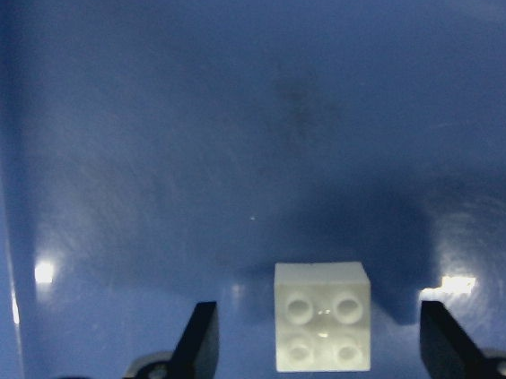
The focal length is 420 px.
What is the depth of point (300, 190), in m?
0.158
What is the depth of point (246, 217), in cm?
16.0
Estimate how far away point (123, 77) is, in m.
0.154
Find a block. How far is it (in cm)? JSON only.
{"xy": [321, 297], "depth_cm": 14.3}
